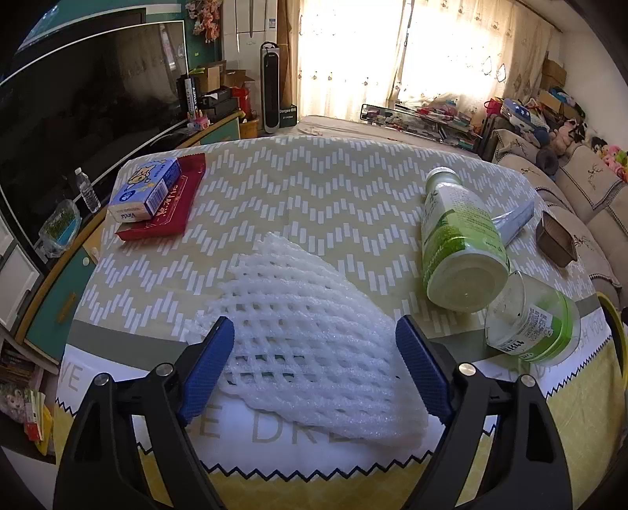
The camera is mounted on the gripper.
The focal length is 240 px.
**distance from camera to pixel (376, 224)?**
19.7 cm

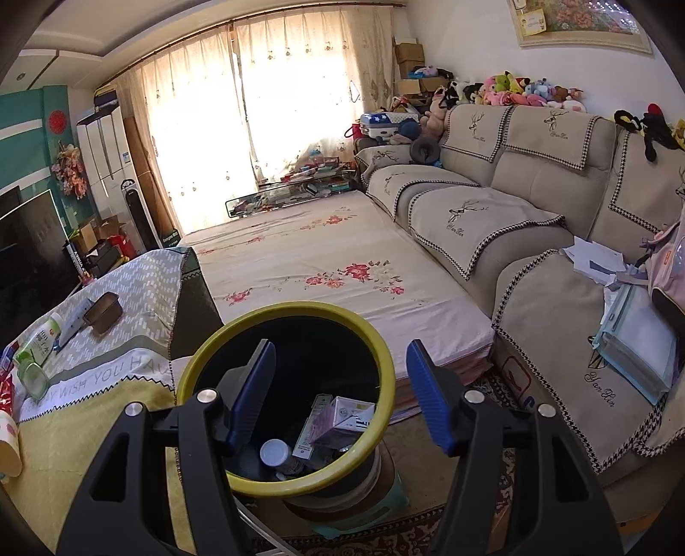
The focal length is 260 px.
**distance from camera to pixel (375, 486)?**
37.9 cm

